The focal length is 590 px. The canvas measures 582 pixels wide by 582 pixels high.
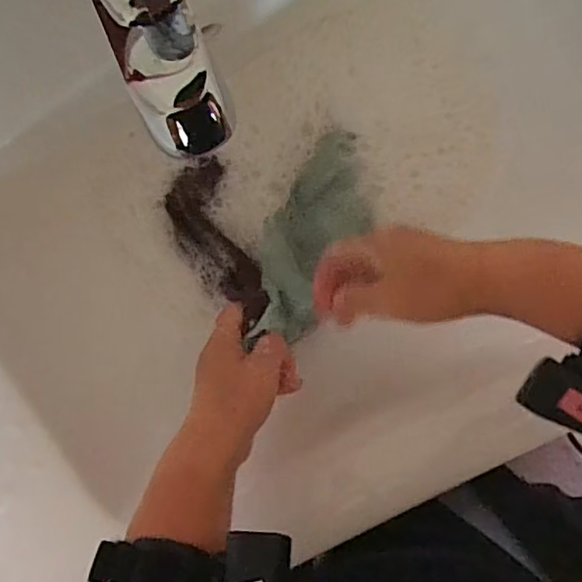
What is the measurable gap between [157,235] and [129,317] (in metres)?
0.071

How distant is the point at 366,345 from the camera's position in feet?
1.427

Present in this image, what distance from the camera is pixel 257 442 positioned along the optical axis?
429 mm

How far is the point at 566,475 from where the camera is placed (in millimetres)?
410

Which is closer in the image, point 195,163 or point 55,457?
point 55,457

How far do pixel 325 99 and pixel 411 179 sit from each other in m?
0.092

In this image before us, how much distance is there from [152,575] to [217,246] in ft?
0.854

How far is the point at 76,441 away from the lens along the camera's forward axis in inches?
16.95

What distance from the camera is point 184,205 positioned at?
478 mm

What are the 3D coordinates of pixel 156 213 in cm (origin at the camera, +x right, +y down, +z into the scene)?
(-11.0, -6.3, 47.8)

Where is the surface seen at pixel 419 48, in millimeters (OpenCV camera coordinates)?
(100, -188, 455)

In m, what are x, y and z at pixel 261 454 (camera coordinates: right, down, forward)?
(-0.021, 0.120, 0.428)

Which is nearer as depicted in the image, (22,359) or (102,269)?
(22,359)

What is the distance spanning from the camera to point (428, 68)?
1.501ft

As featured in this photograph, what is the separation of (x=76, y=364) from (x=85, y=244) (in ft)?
0.307

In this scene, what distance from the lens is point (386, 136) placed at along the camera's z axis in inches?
18.31

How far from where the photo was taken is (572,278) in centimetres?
28.5

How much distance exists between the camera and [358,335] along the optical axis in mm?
437

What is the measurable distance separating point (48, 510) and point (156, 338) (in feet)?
0.485

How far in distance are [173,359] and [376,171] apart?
0.225 metres

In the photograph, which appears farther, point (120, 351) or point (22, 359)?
point (120, 351)
